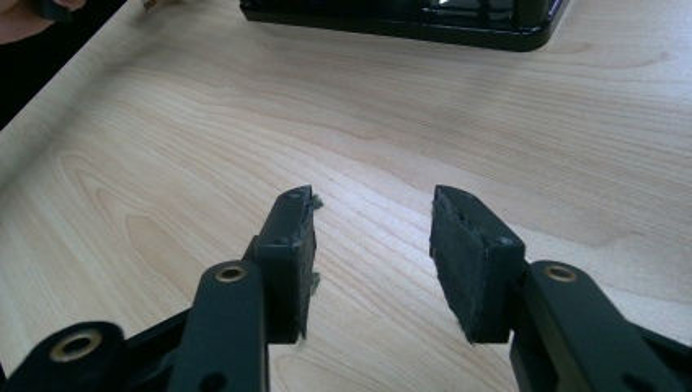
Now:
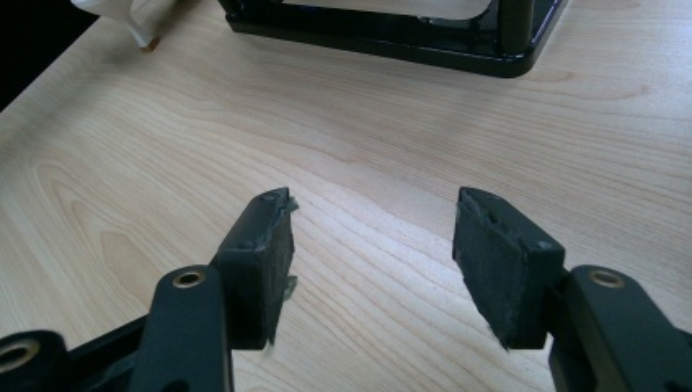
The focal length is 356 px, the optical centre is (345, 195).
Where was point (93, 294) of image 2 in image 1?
[121, 274]
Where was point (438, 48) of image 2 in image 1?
[453, 25]
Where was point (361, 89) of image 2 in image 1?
[377, 69]
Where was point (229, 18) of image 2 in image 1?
[243, 7]
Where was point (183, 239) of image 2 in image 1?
[207, 219]
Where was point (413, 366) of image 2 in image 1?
[438, 329]
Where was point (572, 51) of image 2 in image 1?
[588, 22]
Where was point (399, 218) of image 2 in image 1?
[419, 189]
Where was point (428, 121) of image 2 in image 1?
[445, 97]
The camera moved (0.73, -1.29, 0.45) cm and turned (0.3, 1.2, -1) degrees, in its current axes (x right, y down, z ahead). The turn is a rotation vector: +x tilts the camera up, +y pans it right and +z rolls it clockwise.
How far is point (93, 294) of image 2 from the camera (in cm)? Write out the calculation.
In image 1: (121, 274)
Lens distortion: small
With the camera's turn undone = (121, 274) rotated by (-0.3, -1.2, 1) degrees = (109, 273)
Parallax in y = 273 − 294 = -21 px
Pixels from centre = 273 − 195 = 78 px
Depth = (focal length × move down − pixels from centre × move ahead) / parallax = (356 × (-1.29) − 78 × 0.45) / (-21) = (-459.24 − 35.1) / (-21) = -494.34 / (-21) = 23.5 cm
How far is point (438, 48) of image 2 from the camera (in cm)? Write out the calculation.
In image 1: (453, 25)
Lens distortion: small
With the camera's turn undone = (453, 25) rotated by (-0.3, -1.2, 1) degrees = (448, 30)
Parallax in y = 30 − 48 = -18 px
Pixels from centre = 30 − 195 = -165 px
Depth = (focal length × move down − pixels from centre × move ahead) / parallax = (356 × (-1.29) − (-165) × 0.45) / (-18) = (-459.24 − (-74.25)) / (-18) = -384.99 / (-18) = 21.4 cm
